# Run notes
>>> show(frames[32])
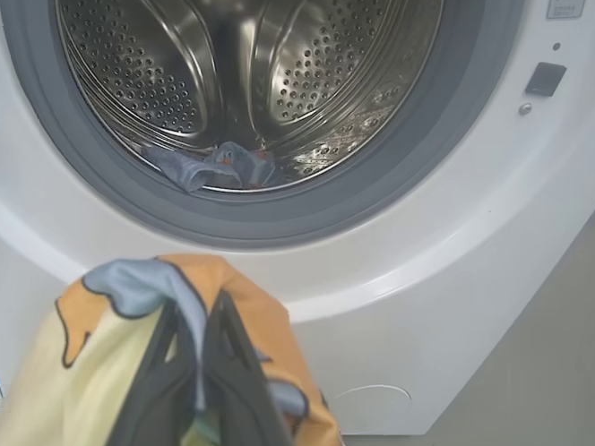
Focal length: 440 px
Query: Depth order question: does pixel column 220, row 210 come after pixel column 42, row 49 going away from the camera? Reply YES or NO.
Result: YES
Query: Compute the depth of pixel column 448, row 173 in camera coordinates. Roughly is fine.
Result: 34 cm
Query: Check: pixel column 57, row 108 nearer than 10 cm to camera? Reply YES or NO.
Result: NO
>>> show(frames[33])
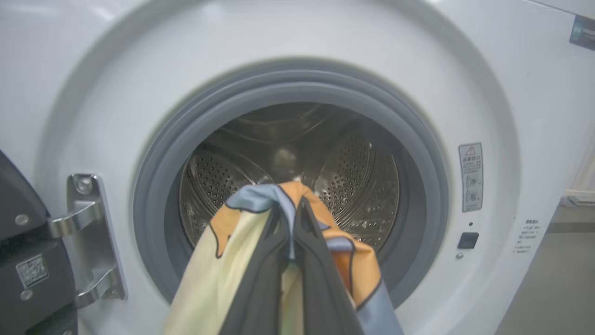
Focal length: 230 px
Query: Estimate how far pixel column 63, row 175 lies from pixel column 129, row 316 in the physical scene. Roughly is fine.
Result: 16 cm
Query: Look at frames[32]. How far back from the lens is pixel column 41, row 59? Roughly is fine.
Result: 24 cm
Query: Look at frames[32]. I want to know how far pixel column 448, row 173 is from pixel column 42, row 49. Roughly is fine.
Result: 29 cm
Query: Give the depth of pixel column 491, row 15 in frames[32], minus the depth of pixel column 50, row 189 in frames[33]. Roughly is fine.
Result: 13 cm
